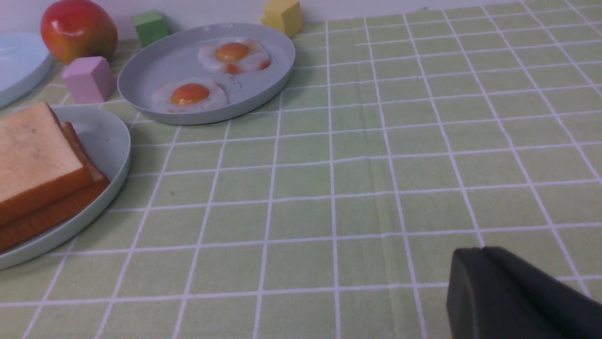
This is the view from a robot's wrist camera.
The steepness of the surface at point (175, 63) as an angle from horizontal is 3 degrees.
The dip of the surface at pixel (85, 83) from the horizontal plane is 89 degrees.
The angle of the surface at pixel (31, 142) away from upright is 87 degrees.
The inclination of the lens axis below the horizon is 43 degrees.
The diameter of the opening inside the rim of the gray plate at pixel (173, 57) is 18 centimetres.
